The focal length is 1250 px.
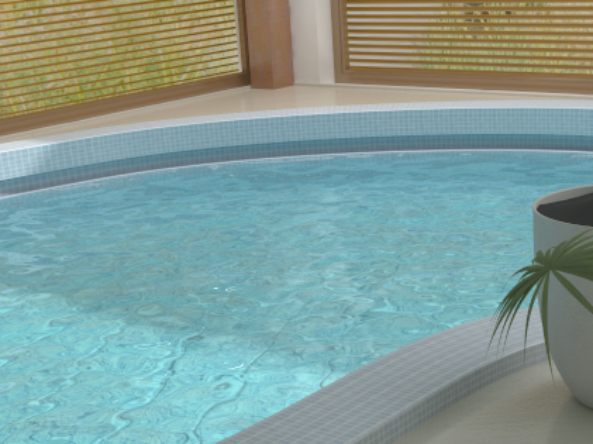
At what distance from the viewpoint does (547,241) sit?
12.6 ft

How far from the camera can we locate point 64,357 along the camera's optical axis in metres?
5.63

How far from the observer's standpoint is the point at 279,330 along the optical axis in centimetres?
580

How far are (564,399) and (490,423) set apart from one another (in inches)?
12.2

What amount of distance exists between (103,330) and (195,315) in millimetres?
456

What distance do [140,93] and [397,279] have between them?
5.57 metres

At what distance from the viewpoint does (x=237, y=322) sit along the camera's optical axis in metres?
5.97

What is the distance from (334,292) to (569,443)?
8.82 feet

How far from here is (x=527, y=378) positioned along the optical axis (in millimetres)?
4294

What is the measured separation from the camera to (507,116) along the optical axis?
965 centimetres

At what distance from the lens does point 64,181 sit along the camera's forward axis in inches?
377

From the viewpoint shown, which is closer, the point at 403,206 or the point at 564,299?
the point at 564,299

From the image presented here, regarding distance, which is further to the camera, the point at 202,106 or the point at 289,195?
the point at 202,106

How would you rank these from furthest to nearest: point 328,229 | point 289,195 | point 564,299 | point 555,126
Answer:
point 555,126 → point 289,195 → point 328,229 → point 564,299

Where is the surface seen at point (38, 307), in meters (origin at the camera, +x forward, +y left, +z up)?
(6.41, 1.32, -0.44)

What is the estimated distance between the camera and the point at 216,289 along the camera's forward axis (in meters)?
6.53

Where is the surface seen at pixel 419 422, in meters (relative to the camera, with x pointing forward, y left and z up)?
(3.95, -0.39, -0.64)

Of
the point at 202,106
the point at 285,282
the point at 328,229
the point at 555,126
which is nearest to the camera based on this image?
the point at 285,282

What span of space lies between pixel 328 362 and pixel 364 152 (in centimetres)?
482

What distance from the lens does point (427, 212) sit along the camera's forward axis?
7914mm

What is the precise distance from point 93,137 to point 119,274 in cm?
281

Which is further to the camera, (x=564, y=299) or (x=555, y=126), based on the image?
(x=555, y=126)

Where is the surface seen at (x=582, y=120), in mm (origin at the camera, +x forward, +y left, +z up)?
(9388, -2132, 751)
